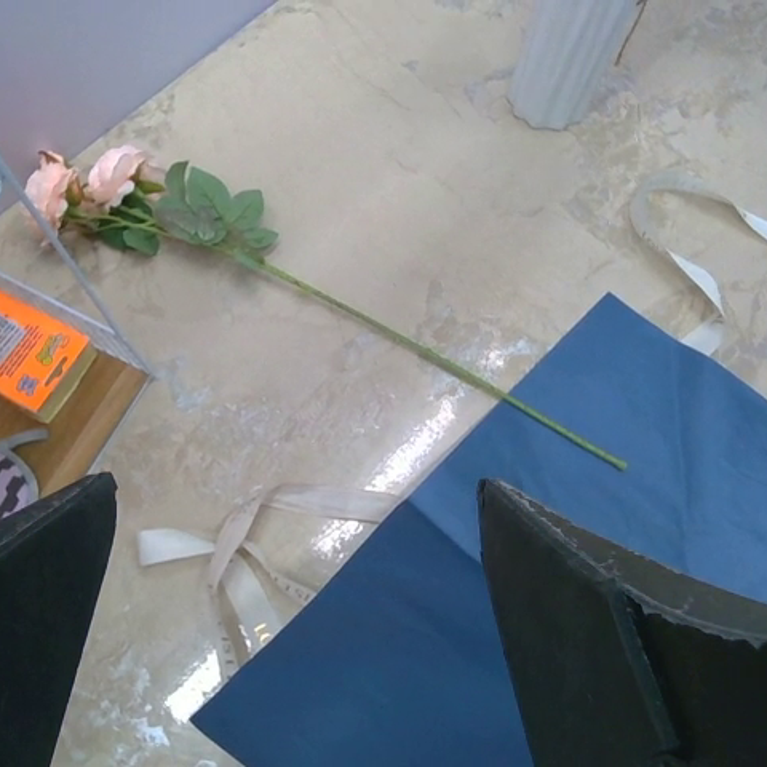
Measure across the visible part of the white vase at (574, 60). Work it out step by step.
Real size ≈ 7.8 cm
Opposite edges: (524, 44), (606, 70)
Size in the image = √((606 - 524)² + (70 - 44)²) = 86 px
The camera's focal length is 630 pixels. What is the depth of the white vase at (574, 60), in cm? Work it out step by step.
Distance = focal length · real size / size in the image = 630 · 7.8 / 86 = 57.1 cm
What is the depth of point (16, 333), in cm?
48.6
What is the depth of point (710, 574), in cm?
46.3
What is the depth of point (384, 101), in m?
0.644
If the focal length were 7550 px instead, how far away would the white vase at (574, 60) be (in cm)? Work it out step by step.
Distance = focal length · real size / size in the image = 7550 · 7.8 / 86 = 684.8 cm
